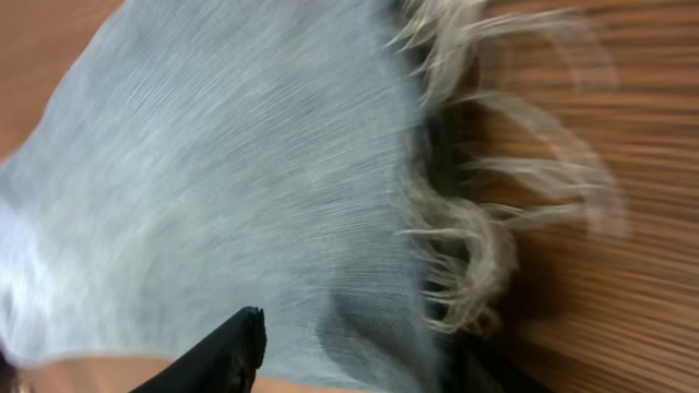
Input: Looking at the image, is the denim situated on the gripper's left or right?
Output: Left.
